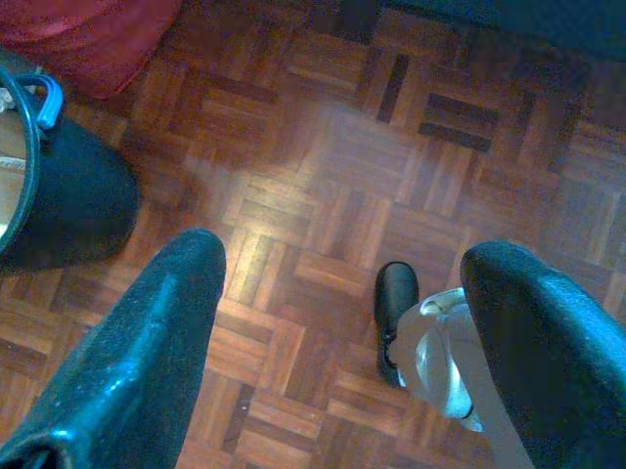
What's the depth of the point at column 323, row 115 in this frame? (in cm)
69.3
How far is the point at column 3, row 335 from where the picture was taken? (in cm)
74.2
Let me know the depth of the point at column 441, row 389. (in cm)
31.2
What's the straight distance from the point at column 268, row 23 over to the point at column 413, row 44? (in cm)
26.0
